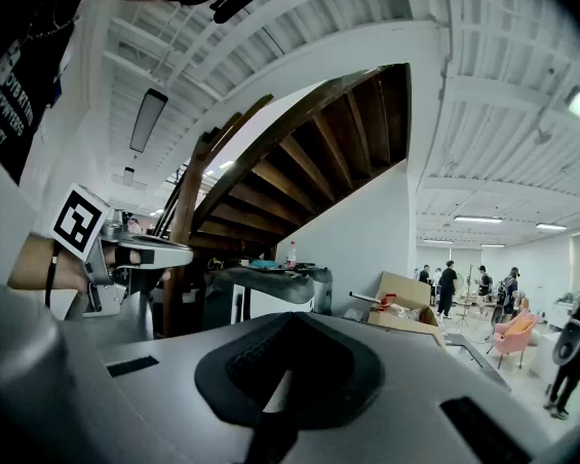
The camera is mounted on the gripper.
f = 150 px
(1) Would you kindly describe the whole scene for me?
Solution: This is a wide-angle view across a grey surface in a bright, white-walled room with a beamed ceiling. A dark wooden staircase rises in the middle, with an open box in front of it and a device carrying a black-and-white square marker on the left. Several people are standing in the background on the right, near a pink chair.
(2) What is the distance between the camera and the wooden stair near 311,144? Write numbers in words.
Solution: One hundred seventeen centimetres.
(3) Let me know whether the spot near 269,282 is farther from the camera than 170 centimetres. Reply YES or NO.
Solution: NO.
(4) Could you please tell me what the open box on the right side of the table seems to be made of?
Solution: The open box seems to be made of cardboard.
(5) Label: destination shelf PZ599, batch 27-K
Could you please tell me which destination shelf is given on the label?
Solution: The destination shelf given on the label is PZ599.
